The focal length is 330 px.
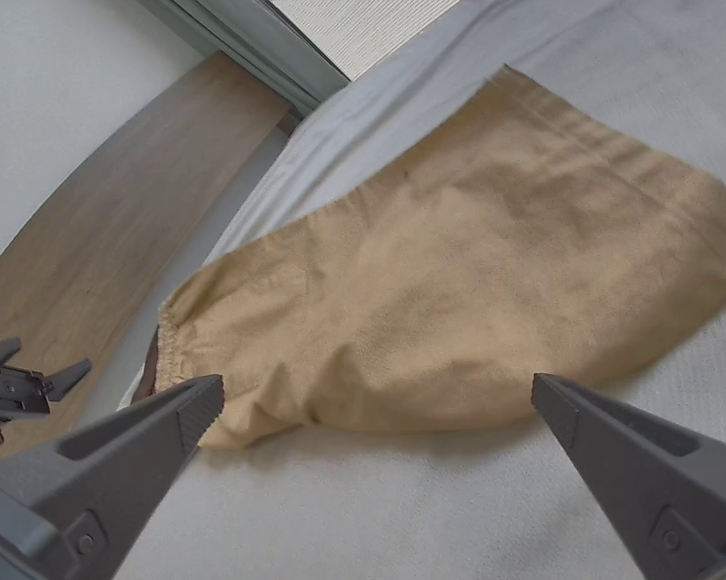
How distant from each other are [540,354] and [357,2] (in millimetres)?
1210

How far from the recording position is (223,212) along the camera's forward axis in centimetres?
102.7

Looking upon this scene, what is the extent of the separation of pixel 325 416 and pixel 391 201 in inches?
7.41

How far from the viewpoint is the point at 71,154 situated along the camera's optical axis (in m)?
0.771

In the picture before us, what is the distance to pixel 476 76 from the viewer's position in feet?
1.049

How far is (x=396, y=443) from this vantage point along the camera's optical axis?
0.174m

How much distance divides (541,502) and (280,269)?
0.292 m

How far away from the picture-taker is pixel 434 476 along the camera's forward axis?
0.148 meters

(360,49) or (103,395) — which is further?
(360,49)

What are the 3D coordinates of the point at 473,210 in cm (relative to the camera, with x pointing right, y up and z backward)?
(6.8, 4.7, -19.5)

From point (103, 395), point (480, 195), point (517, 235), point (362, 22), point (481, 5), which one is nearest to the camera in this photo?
point (517, 235)

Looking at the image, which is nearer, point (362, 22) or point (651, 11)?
point (651, 11)

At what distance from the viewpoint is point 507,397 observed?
125mm

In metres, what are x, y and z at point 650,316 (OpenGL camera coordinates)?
(0.103, -0.015, -0.099)

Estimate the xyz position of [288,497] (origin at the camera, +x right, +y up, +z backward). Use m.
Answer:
(-0.049, -0.139, -0.210)

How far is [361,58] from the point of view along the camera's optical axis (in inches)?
40.13

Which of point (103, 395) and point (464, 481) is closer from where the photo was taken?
point (464, 481)

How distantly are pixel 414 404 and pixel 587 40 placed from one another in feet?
1.037

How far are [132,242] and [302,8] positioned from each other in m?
0.977

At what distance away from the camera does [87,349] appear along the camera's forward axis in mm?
729

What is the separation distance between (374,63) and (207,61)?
0.652 meters

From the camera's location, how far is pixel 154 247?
87.0cm

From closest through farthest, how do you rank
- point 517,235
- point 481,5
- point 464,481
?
point 464,481 → point 517,235 → point 481,5
